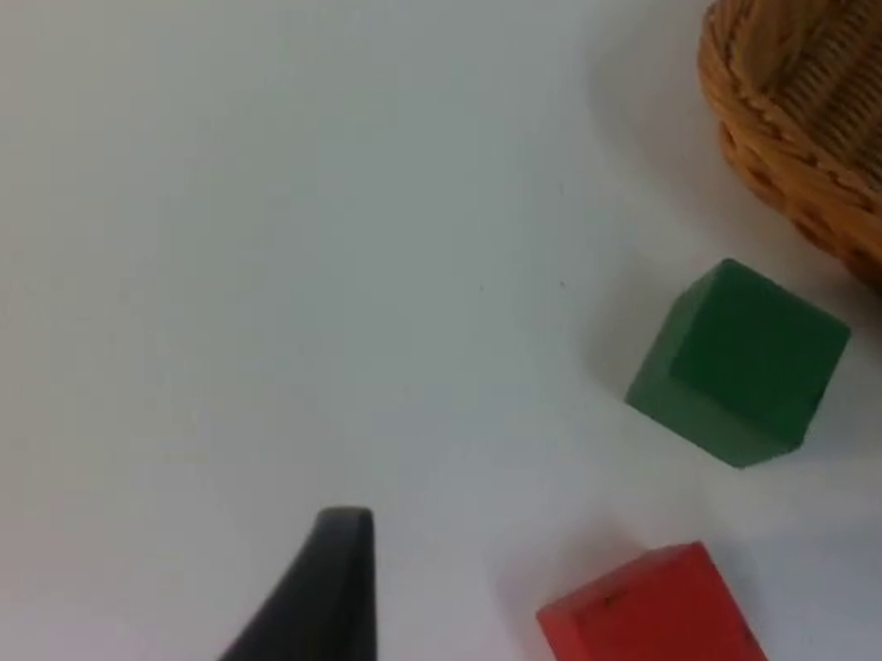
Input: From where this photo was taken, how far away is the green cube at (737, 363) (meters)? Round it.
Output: 0.34 m
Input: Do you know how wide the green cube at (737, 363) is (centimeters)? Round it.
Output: 6 cm
